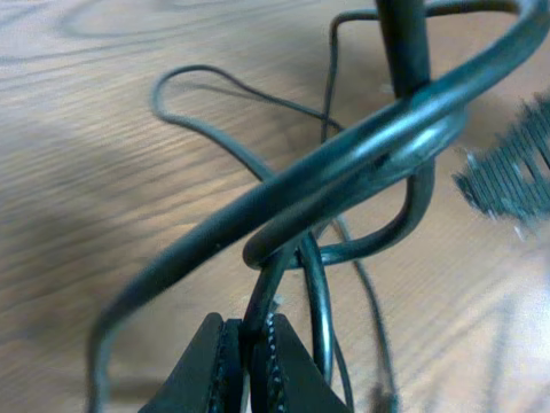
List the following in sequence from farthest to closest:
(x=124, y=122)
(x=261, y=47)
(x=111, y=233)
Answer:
(x=261, y=47)
(x=124, y=122)
(x=111, y=233)

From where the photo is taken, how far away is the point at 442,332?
290 mm

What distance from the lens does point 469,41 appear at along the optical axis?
1.679 feet

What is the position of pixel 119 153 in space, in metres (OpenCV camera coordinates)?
(-0.124, -0.042, 0.287)

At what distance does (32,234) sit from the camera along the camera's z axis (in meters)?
0.240

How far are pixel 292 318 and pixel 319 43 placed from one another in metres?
0.312

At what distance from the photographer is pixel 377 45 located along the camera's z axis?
0.453m

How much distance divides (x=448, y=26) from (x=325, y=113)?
0.914 feet

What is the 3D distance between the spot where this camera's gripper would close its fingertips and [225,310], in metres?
0.164

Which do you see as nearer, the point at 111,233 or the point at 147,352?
the point at 147,352

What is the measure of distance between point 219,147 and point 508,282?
0.897 feet

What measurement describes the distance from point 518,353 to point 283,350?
30.7cm

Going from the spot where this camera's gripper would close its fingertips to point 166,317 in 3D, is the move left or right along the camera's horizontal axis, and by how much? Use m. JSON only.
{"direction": "left", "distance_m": 0.064}

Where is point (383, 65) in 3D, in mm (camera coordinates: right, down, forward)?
(123, -161, 435)

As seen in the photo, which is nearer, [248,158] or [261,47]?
[248,158]

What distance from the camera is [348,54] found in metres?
0.429

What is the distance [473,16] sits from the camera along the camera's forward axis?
1.805ft

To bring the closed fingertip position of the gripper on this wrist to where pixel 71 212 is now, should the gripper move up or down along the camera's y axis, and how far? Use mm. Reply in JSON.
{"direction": "up", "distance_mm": 29}

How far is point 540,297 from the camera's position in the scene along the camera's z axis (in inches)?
13.09

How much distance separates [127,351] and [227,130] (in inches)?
7.67

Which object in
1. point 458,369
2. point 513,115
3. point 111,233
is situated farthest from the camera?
point 513,115

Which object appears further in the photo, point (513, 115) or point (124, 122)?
point (513, 115)

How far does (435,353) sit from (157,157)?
259 millimetres

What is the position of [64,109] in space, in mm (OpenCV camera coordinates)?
(-173, -79, 293)

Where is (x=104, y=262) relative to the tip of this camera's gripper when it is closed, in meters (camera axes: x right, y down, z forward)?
(-0.108, 0.004, 0.149)

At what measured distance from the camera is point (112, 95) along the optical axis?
1.025 feet

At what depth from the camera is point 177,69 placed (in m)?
0.347
